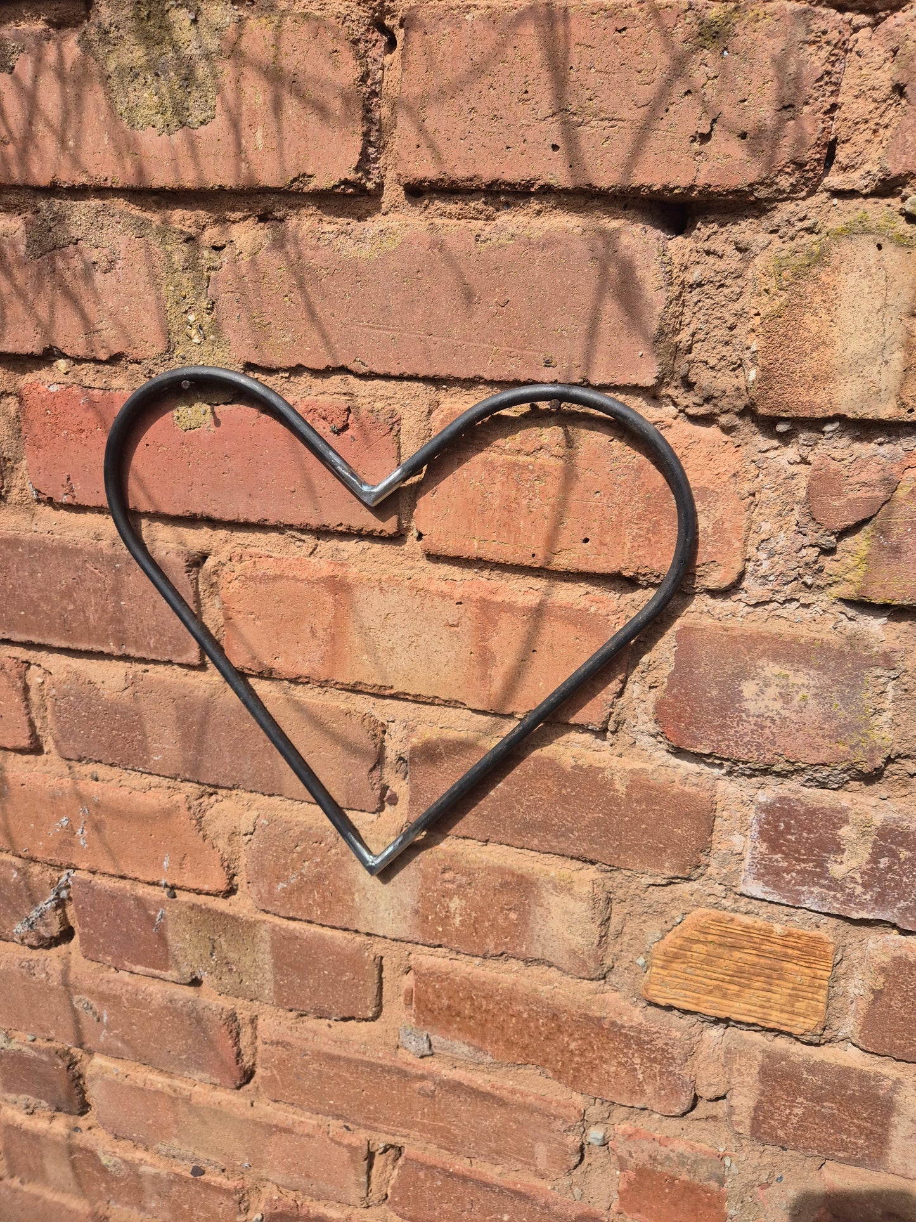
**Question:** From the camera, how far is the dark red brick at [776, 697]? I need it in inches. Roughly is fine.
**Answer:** 22

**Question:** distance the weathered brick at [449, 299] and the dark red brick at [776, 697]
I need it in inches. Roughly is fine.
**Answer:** 10

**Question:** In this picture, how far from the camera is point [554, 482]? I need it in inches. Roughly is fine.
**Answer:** 22

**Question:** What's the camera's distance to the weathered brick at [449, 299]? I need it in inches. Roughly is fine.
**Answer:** 21

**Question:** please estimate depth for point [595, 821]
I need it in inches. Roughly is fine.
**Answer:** 23

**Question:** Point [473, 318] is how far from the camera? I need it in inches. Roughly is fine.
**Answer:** 21

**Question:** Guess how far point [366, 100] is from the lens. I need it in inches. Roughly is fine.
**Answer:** 21

